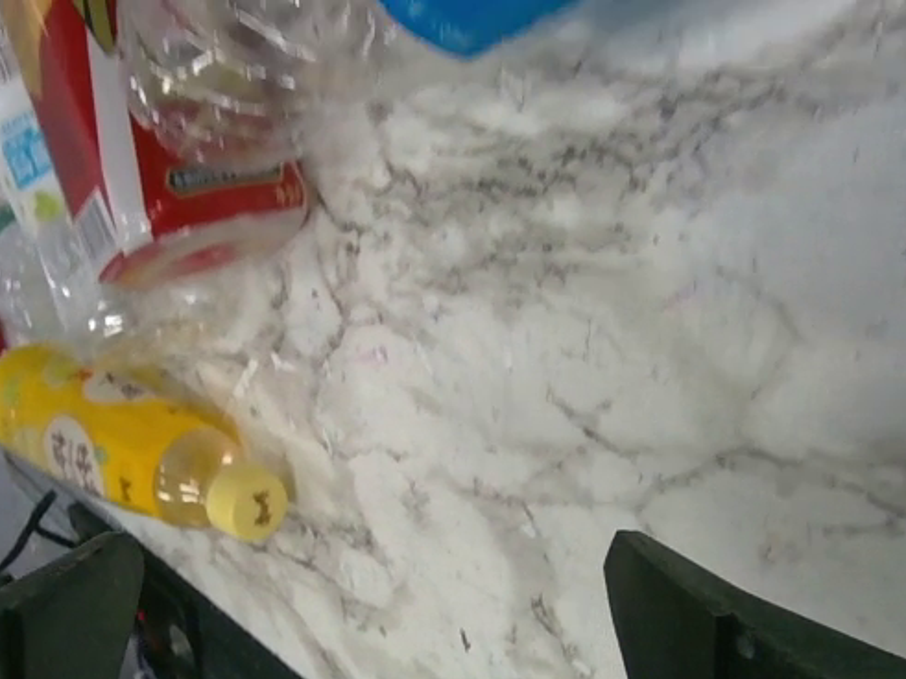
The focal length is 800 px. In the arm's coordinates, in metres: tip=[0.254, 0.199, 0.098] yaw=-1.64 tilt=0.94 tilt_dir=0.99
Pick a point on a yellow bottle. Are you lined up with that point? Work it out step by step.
Yellow bottle: at (135, 443)
Spot straight below the gripper: (638, 421)
Gap right in the image ≈ -0.217 m
Gap up in the image ≈ -0.073 m
Image right, in the arm's axes = (cos(yaw), sin(yaw)) = (cos(-1.64), sin(-1.64)) = (-0.069, -0.998)
Image up, in the arm's axes = (-sin(yaw), cos(yaw)) = (0.998, -0.069)
Move = gap right × image right + gap up × image up = -0.217 × (-0.069, -0.998) + (-0.073) × (0.998, -0.069) = (-0.058, 0.222) m
Goal = tip + move = (0.254, 0.199) + (-0.058, 0.222) = (0.196, 0.421) m
Distance to move = √((-0.058)² + 0.222²) = 0.229 m
Lined up (within 0.02 m)? 0.229 ≥ 0.02, so no
